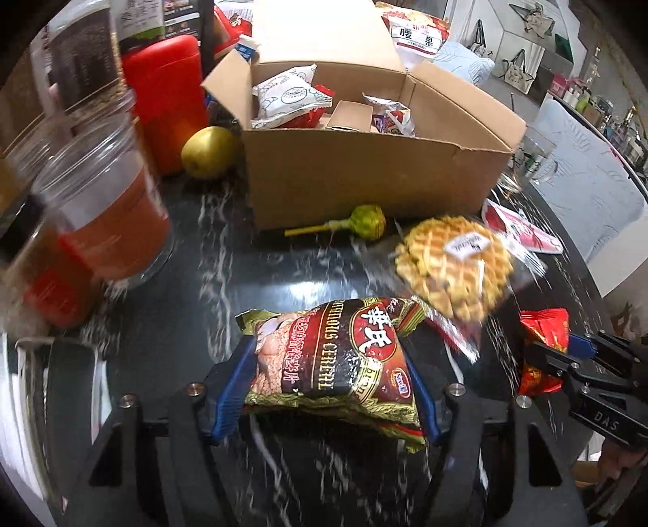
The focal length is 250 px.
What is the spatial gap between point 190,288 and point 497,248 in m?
0.226

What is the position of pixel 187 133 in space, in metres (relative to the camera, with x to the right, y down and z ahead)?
(-0.139, -0.144, 0.197)

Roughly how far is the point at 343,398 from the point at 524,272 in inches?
6.77

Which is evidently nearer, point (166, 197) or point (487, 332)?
point (487, 332)

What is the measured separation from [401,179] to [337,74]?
240 mm

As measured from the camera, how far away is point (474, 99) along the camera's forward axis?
0.192 meters

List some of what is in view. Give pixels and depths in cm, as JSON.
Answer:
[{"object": "cardboard box", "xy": [365, 178], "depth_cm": 16.2}, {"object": "brown cereal bag", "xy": [336, 357], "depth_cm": 8.8}]

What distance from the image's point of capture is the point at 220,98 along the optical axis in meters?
0.102

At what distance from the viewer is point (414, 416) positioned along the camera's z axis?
7.7 cm

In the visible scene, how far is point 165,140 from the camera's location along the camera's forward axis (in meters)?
0.185

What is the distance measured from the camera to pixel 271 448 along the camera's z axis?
0.114 metres

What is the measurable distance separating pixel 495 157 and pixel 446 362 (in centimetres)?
17.5

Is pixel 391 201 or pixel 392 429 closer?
pixel 392 429

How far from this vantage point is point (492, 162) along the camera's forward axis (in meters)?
0.165

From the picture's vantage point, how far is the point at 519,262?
0.152 m

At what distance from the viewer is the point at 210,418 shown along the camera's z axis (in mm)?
62

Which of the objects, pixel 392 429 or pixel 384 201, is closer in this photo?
pixel 392 429

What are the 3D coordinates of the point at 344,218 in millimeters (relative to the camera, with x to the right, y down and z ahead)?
(17, -45, 197)
